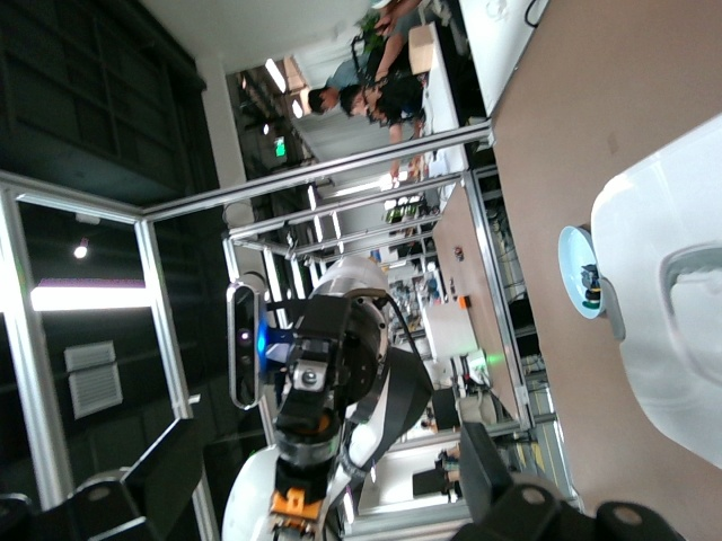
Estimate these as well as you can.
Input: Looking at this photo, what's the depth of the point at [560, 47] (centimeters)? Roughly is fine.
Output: Estimated at 75 cm.
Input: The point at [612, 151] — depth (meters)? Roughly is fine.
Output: About 0.66 m.
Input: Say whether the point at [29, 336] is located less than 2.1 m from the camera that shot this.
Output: Yes
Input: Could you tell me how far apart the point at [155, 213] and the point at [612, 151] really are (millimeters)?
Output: roughly 1325 mm
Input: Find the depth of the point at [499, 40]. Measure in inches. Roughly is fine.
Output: 42 in or so.
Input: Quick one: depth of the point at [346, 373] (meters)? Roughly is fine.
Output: Its depth is about 0.35 m.
